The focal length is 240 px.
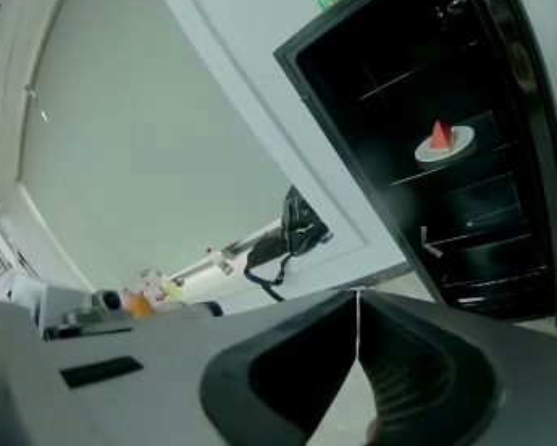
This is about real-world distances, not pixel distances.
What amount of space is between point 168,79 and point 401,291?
1.445m

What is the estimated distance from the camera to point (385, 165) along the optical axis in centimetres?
54.5

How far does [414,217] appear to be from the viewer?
23.58 inches

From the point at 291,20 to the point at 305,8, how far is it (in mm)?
62

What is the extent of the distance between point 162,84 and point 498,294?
1593 mm

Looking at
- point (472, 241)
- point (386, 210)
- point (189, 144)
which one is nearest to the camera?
point (386, 210)

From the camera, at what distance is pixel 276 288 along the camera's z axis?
1.546m

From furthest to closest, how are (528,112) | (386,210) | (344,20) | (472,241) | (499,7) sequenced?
(472,241) > (386,210) > (344,20) > (528,112) > (499,7)

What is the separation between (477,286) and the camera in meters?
0.672

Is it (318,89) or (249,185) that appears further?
(249,185)

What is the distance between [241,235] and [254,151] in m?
0.530

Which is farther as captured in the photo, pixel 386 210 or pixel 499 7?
pixel 386 210

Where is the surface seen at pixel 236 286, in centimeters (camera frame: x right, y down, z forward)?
(-29.5, 43.8, 177.3)

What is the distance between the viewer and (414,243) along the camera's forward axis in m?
0.575

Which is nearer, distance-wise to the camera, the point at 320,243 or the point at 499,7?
the point at 499,7

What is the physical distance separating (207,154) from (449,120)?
1.018 meters

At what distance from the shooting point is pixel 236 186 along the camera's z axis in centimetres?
120.1

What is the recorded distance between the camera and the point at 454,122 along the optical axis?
21.34 inches

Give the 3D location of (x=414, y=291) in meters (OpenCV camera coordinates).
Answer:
(0.617, 0.354, 1.044)

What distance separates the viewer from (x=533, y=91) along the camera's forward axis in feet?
0.593

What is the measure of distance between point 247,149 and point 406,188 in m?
0.698

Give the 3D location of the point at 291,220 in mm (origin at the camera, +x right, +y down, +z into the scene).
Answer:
(58, -10, 1157)

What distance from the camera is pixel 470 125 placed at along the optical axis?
52.0 cm
